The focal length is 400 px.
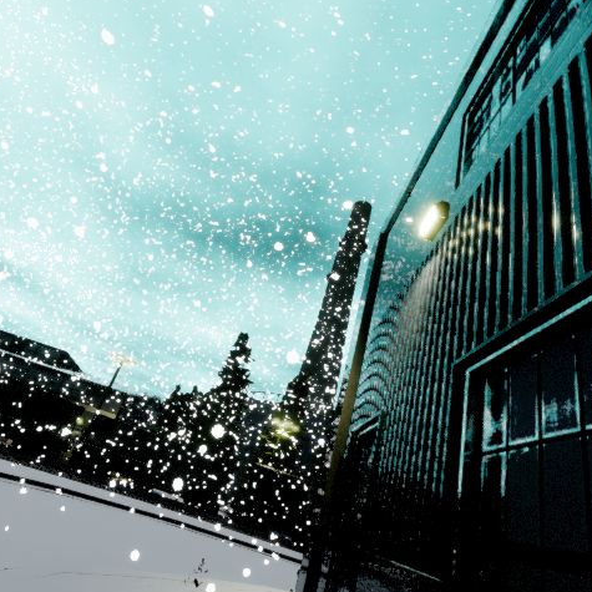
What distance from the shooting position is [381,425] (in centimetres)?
506

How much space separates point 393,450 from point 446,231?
260 centimetres

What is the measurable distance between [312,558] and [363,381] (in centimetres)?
279

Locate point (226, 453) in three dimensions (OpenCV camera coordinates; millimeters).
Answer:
(-7768, 17188, 43440)

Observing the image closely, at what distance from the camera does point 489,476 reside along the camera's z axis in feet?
9.20

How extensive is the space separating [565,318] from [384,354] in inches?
149

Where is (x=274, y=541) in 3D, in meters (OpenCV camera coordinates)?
(-1.64, 17.85, 29.15)

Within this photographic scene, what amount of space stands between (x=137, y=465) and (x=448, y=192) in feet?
107

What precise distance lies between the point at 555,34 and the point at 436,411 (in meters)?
3.69

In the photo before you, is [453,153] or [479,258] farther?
[453,153]

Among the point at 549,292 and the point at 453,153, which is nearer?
the point at 549,292

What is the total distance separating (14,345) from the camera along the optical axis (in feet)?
142

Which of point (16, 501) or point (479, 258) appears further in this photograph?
point (16, 501)

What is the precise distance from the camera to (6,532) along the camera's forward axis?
26.9 feet

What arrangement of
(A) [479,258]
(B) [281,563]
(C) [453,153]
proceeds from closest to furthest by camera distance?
(A) [479,258], (C) [453,153], (B) [281,563]

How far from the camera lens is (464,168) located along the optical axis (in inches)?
204

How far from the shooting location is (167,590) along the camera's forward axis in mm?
7127

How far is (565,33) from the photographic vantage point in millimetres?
3330

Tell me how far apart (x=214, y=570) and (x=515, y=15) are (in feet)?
49.3

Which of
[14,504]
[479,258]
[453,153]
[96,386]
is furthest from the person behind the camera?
[96,386]

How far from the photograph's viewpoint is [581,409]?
218 centimetres

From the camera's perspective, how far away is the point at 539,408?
8.25 ft

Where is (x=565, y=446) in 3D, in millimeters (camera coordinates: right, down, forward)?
(1414, 797, 2213)
